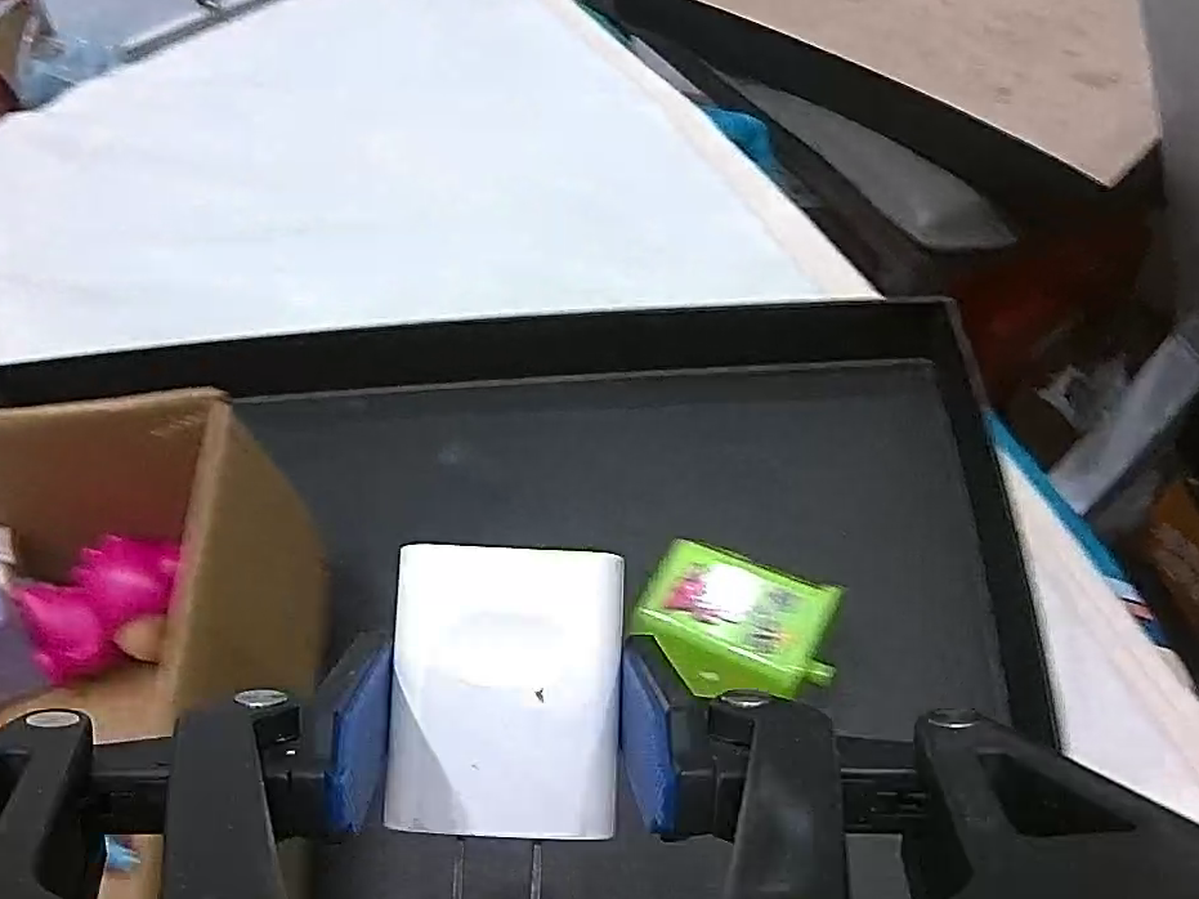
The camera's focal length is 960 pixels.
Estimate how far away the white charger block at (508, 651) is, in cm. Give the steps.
Physical size: about 3.8 cm
Opposite edges: (498, 838), (514, 548)
Apparent size = sqrt((514 - 498)^2 + (838 - 548)^2) = 290 px
Depth = focal length * physical size / apparent size = 960 * 3.8 / 290 = 12.6 cm
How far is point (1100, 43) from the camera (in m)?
0.489
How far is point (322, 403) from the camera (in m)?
0.354
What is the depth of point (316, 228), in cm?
42.8
